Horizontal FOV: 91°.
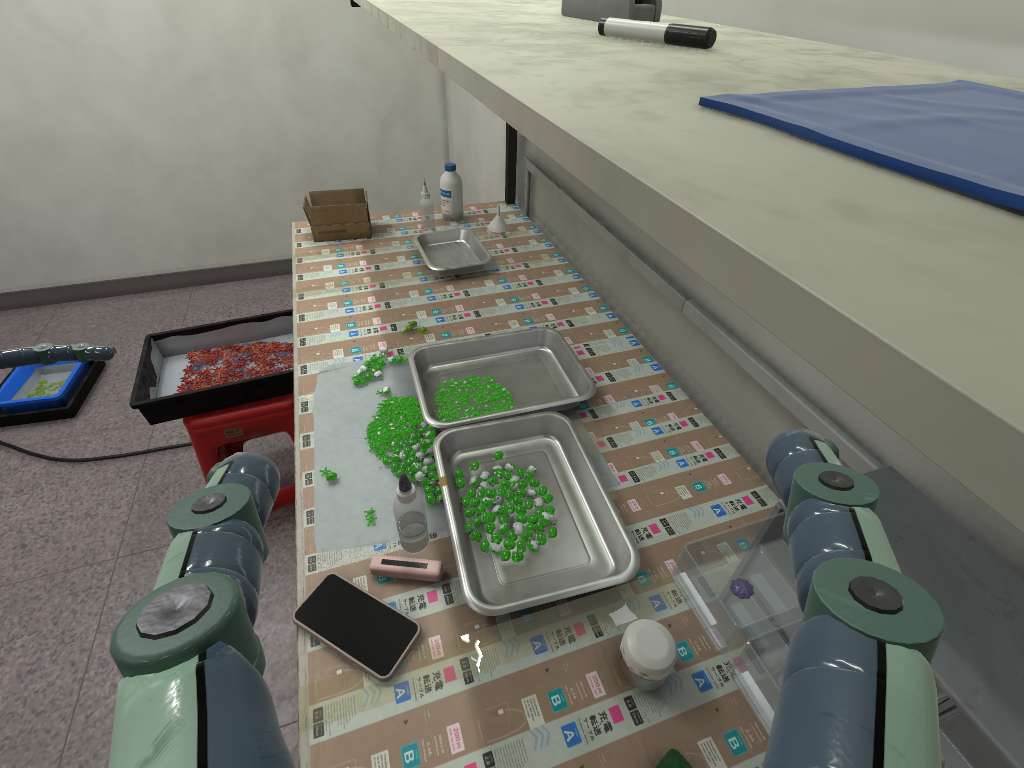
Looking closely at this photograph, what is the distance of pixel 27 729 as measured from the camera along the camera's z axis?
1149 millimetres

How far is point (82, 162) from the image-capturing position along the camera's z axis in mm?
2191

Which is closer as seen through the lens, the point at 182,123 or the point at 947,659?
the point at 947,659

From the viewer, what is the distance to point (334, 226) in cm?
146.1

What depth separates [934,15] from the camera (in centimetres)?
50.3

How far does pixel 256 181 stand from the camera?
2.454 metres

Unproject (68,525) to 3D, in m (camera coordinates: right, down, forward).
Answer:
(-1.380, 0.440, 1.553)

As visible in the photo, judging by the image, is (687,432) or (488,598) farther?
(687,432)

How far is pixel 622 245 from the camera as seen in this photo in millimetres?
1130

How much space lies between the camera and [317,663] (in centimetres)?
60.7

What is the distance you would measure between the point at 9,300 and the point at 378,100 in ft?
6.685

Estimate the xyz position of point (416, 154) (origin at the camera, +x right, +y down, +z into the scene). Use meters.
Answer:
(-0.500, -1.202, 2.613)

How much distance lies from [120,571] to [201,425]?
573 millimetres

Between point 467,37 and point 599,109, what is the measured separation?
32.5cm

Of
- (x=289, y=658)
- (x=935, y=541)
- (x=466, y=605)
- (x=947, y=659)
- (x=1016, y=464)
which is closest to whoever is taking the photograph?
(x=1016, y=464)

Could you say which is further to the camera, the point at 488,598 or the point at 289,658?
the point at 289,658

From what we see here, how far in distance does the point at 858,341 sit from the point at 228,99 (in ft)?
9.145

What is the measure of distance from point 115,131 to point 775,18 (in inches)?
103.20

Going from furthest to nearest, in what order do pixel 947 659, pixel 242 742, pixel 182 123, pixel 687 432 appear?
pixel 182 123
pixel 687 432
pixel 947 659
pixel 242 742

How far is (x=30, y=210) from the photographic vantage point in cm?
223.8

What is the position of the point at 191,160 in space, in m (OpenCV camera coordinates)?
(-1.486, -1.037, 2.315)

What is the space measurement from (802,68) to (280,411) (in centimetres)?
130.9

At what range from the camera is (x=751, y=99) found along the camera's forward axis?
0.960 feet
